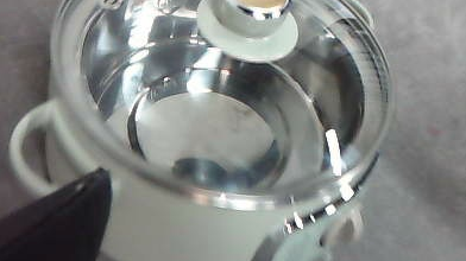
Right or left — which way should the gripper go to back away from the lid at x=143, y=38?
Right.

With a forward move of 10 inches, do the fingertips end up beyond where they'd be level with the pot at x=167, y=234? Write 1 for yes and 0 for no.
1

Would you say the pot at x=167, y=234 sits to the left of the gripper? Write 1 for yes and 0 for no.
1

